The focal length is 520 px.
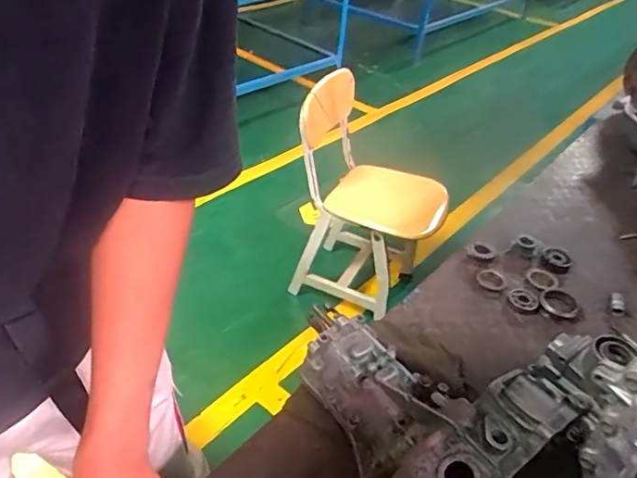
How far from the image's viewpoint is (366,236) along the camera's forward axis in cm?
198.8

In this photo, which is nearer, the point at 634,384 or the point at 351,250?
the point at 634,384

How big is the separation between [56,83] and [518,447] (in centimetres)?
56.9

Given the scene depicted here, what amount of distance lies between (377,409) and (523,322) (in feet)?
1.28

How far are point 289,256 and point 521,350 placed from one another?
1435 millimetres

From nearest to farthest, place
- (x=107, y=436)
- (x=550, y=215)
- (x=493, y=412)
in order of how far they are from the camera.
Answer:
(x=107, y=436) < (x=493, y=412) < (x=550, y=215)

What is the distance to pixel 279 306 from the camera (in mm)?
2060

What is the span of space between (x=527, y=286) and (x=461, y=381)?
1.009 ft

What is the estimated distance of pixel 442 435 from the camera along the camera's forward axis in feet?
1.94

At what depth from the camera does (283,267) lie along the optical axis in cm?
220.4

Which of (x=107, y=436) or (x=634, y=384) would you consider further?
(x=634, y=384)

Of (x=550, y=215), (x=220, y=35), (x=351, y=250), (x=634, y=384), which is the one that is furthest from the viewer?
(x=351, y=250)

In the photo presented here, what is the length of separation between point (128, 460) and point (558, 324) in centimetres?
77.8

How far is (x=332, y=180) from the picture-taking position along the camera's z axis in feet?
6.59

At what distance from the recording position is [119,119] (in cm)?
33.3

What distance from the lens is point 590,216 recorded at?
4.394ft

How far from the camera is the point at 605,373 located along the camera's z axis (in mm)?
558

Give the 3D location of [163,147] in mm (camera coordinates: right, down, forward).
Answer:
(-114, -67, 378)

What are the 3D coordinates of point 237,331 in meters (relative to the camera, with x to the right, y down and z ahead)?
(-0.270, 0.306, 1.711)

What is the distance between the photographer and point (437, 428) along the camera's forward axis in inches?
24.10

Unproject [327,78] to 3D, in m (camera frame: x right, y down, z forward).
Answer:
(0.027, -0.501, 1.608)

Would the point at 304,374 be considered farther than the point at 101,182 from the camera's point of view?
Yes

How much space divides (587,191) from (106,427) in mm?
1423
